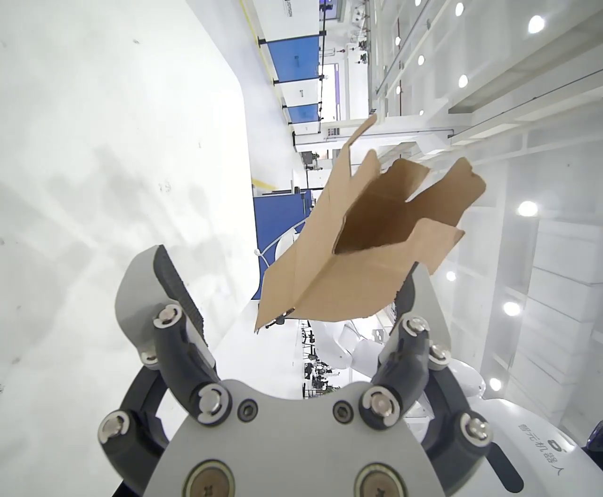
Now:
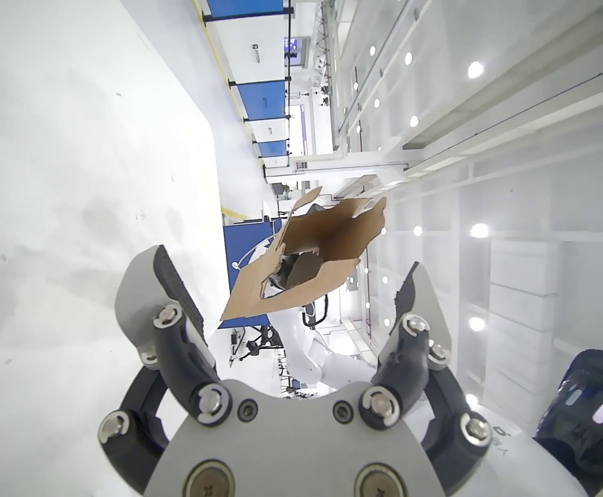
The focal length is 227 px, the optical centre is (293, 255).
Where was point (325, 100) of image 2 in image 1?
[362, 56]
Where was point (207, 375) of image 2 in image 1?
on the gripper
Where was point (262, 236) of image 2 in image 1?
[293, 209]
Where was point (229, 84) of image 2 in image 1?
[258, 42]
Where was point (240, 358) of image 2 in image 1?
[266, 326]
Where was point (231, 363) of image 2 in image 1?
[257, 330]
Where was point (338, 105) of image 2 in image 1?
[377, 63]
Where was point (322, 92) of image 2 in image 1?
[360, 47]
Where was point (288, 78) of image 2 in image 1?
[323, 32]
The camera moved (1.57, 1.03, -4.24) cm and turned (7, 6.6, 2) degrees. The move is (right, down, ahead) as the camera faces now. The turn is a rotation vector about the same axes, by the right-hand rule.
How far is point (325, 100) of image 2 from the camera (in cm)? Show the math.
Match in image 1: (362, 56)
Lens distortion: too large to triangulate
Depth ≈ 652.9 cm
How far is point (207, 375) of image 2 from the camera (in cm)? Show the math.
Match in image 1: it moves with the camera, so can't triangulate
Depth ≈ 7.1 cm
